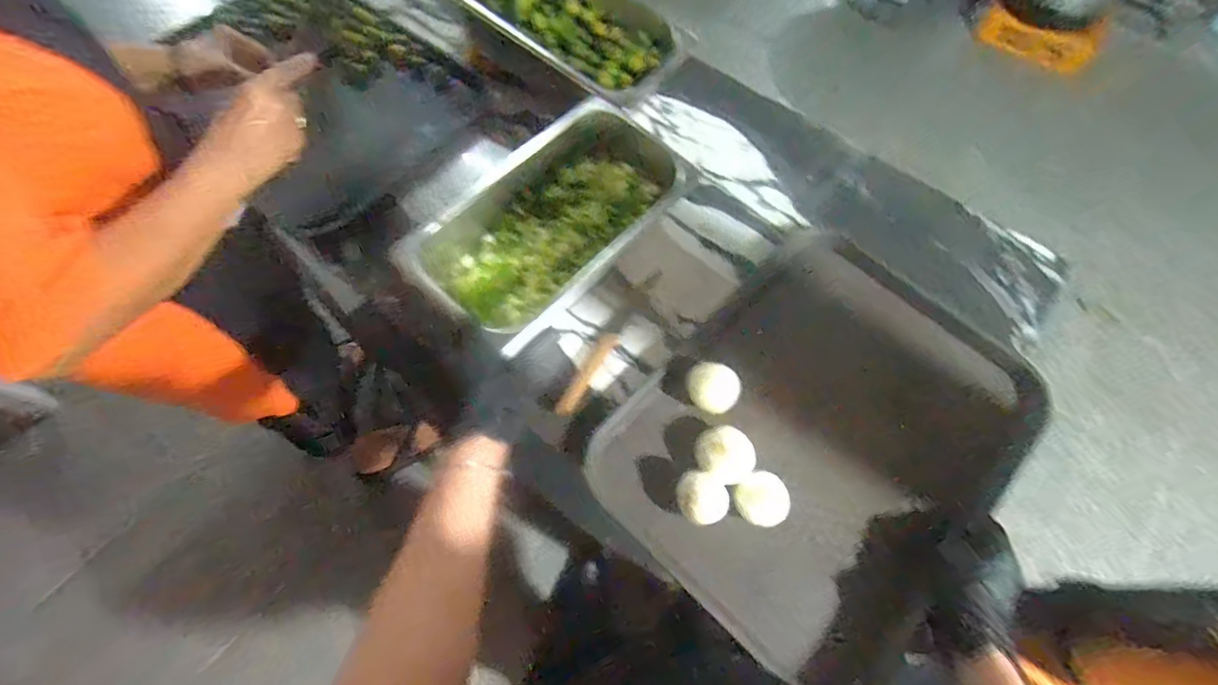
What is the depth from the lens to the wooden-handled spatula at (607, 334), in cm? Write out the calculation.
Opposite edges: (654, 271), (563, 417)
True size parallel to the image plane ≈ 19.8 cm
Apparent size = √((654 − 563)² + (417 − 271)²) = 172 px
Focal length ≈ 550 px
Distance from the camera = focal length × true size / apparent size = 550 × 19.8 / 172 = 63.3 cm
